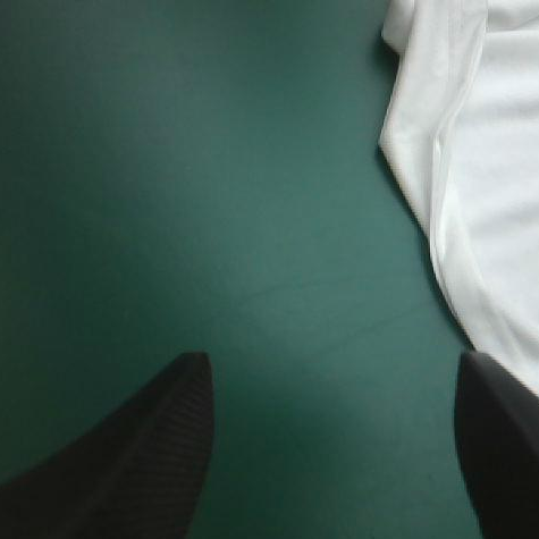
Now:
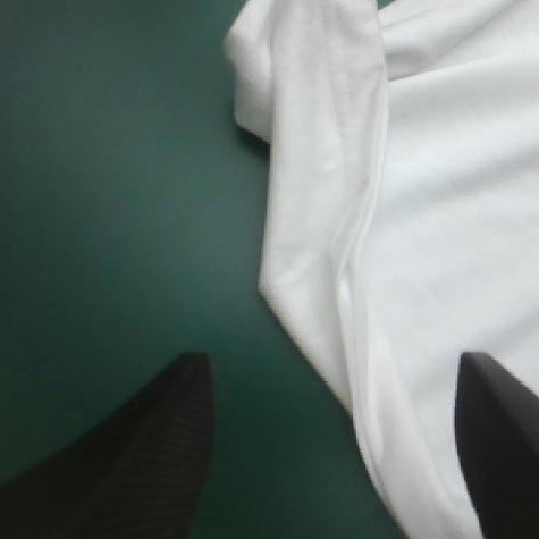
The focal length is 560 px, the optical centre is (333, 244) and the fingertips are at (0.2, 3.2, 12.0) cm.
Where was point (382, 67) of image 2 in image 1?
[485, 13]
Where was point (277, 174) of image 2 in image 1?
[405, 68]
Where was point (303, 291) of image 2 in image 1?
[409, 148]
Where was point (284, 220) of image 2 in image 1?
[405, 96]
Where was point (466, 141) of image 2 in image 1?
[531, 82]
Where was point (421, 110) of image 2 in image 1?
[503, 57]
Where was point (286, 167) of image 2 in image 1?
[413, 60]
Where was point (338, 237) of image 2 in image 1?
[437, 119]
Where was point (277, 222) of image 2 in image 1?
[401, 96]
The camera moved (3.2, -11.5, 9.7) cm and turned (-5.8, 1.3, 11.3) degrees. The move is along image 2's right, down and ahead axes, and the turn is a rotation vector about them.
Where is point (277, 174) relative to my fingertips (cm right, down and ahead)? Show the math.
In image 1: (405, 68)
Lens distortion: small
Corrected for the turn = (405, 68) rotated by (5.8, -1.3, -11.3) degrees = (352, -6)
Parallax in y = -6 - 174 = -180 px
Pixels from centre = -6 - 244 = -250 px
Depth = (focal length * move down - pixels from centre * move ahead) / parallax = (560 * (-11.5) - (-250) * 9.7) / (-180) = (-6440 - (-2425)) / (-180) = -4015 / (-180) = 22.3 cm
Right of the camera = (x - centre x) * depth / focal length = (277 - 333) * 22.3 / 560 = -2.2 cm
Down from the camera = (y - centre y) * depth / focal length = (174 - 244) * 22.3 / 560 = -2.8 cm
Offset = (right, down, depth) - fingertips = (-2.2, -2.8, 22.3) - (0.2, 3.2, 12.0) = (-2.4, -6.0, 10.3) cm
Would the fingertips close on that exact spot? no
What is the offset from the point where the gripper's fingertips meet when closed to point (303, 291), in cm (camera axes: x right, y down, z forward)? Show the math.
In image 1: (409, 148)
Lens distortion: small
Corrected for the turn = (409, 148) rotated by (5.8, -1.3, -11.3) degrees = (371, 77)
Parallax in y = 77 - 291 = -214 px
Pixels from centre = 77 - 244 = -167 px
Depth = (focal length * move down - pixels from centre * move ahead) / parallax = (560 * (-11.5) - (-167) * 9.7) / (-214) = (-6440 - (-1619.9)) / (-214) = -4820.1 / (-214) = 22.5 cm
Right of the camera = (x - centre x) * depth / focal length = (303 - 333) * 22.5 / 560 = -1.2 cm
Down from the camera = (y - centre y) * depth / focal length = (291 - 244) * 22.5 / 560 = 1.9 cm
Offset = (right, down, depth) - fingertips = (-1.2, 1.9, 22.5) - (0.2, 3.2, 12.0) = (-1.4, -1.3, 10.5) cm
Would the fingertips close on that exact spot? no
